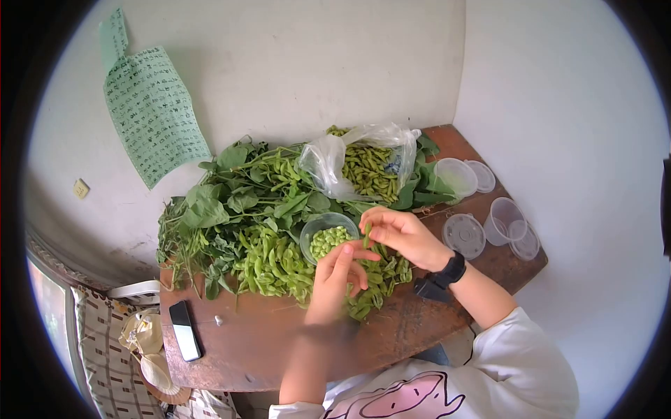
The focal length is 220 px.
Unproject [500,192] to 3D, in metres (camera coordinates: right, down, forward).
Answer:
(0.451, -0.046, 0.529)

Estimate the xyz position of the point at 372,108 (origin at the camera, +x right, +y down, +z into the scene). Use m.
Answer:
(0.062, -0.287, 0.570)

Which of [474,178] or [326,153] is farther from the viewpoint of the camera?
[474,178]

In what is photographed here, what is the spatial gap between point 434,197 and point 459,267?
0.194 metres

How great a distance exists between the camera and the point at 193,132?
41.7cm

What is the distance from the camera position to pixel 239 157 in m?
0.463

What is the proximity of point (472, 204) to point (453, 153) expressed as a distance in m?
0.188

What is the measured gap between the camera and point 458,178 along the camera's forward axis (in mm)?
477

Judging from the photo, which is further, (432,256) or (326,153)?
(326,153)

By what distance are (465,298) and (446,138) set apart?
524mm

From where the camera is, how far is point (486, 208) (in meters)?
0.503

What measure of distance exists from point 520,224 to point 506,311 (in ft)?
0.928

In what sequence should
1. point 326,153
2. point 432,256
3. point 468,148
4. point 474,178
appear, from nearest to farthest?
point 432,256
point 326,153
point 474,178
point 468,148

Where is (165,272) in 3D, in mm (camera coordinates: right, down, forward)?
(-552, 190, 437)

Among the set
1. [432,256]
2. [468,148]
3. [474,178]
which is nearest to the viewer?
[432,256]

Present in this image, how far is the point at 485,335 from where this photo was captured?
0.270 metres

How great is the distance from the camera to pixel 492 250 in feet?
1.440

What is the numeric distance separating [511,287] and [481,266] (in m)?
0.103

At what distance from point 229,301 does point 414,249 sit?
16.69 inches

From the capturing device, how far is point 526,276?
38.2 cm

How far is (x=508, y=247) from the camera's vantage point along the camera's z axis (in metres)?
0.437

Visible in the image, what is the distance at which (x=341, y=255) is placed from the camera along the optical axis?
0.966ft

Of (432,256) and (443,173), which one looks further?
(443,173)
